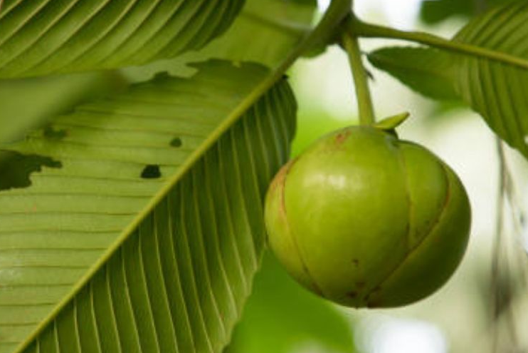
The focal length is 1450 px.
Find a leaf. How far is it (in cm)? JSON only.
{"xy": [80, 256], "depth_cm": 63.0}
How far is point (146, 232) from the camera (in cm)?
64.3
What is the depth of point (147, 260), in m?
0.644
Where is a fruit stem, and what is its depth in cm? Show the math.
Position in the image: (359, 78)
Edge pixels: (347, 31), (370, 125)
Apparent size = √((370 − 347)² + (125 − 31)²) = 97 px
Physical size ≈ 4.4 cm
Distance from the camera = focal length × physical size ÷ apparent size = 1450 × 4.4 ÷ 97 = 65.8 cm
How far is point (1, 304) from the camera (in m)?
0.622
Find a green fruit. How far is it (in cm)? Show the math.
Position in the image: (368, 220)
Edge pixels: (266, 201), (467, 236)
Apparent size = √((467 − 266)² + (236 − 201)²) = 204 px
Physical size ≈ 8.4 cm
Distance from the camera = focal length × physical size ÷ apparent size = 1450 × 8.4 ÷ 204 = 59.7 cm
